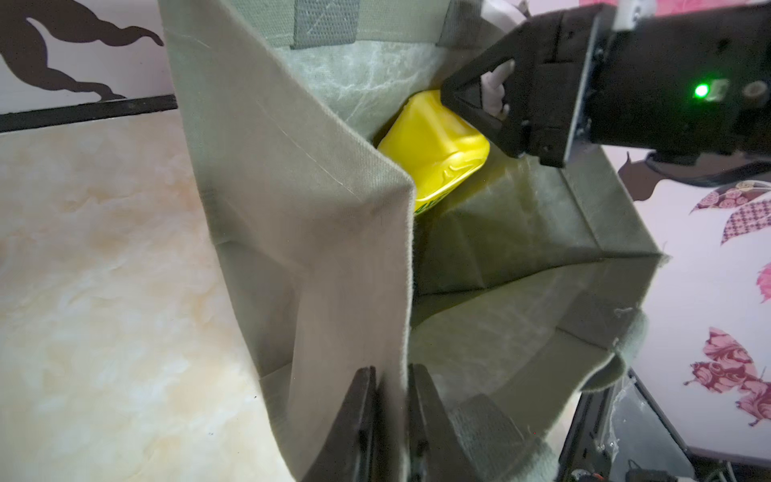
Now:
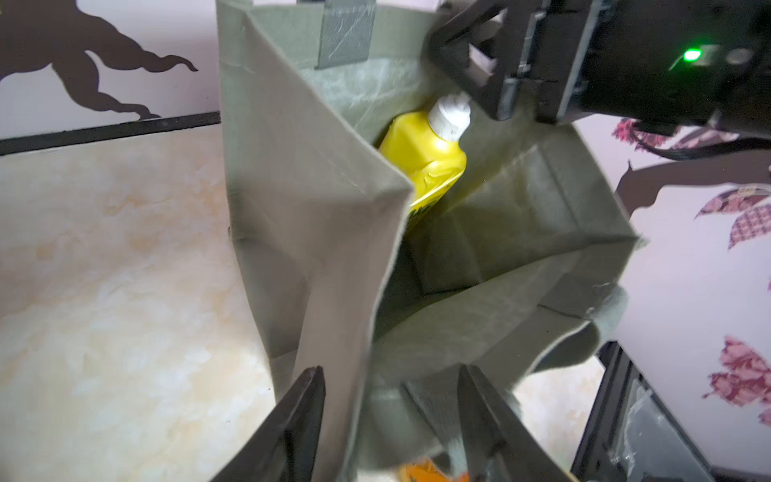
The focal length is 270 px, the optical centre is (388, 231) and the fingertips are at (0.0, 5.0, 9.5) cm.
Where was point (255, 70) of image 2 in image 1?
[211, 44]
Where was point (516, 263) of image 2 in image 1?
[524, 271]
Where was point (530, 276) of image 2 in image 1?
[544, 289]
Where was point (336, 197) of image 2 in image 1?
[321, 198]
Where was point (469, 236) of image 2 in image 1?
[470, 238]
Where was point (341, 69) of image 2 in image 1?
[325, 51]
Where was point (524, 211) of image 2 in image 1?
[531, 218]
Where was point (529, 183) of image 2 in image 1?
[537, 190]
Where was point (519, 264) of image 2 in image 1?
[527, 272]
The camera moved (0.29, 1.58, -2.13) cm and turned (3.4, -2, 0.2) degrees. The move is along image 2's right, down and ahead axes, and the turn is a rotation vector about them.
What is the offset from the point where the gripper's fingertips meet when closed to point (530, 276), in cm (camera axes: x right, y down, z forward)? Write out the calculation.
Same point in image 1: (544, 289)
Lens distortion: small
With the camera's turn undone = (544, 289) rotated by (-3.4, 2, -0.2) degrees = (560, 307)
Parallax in y = 307 - 276 = 31 px
Pixels from centre = 307 - 231 = 76 px
Depth = (focal length * move down - pixels from centre * move ahead) / parallax = (270 * 1.58 - 76 * (-2.13)) / 31 = (426.6 - (-161.88)) / 31 = 588.48 / 31 = 19.0 cm
Right of the camera ~ 10.0 cm
Down from the camera ~ 3.0 cm
From the fingertips = (right, down, depth) - fingertips = (10.0, 3.0, 19.0) - (0.0, 5.0, 9.5) = (10.0, -2.0, 9.5) cm
Between the fingers? no
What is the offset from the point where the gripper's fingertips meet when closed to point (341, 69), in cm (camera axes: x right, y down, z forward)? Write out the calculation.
Same point in image 1: (325, 51)
Lens distortion: small
With the camera's turn undone = (325, 51) rotated by (-3.4, 2, -0.2) degrees = (336, 75)
Parallax in y = 75 - 69 = 6 px, too small to triangulate
Depth by eye ~ 17.5 cm
Right of the camera ~ -3.0 cm
Down from the camera ~ -9.9 cm
From the fingertips = (right, down, depth) - fingertips = (-3.0, -9.9, 17.5) - (0.0, 5.0, 9.5) = (-3.0, -14.9, 8.0) cm
Between the fingers? no
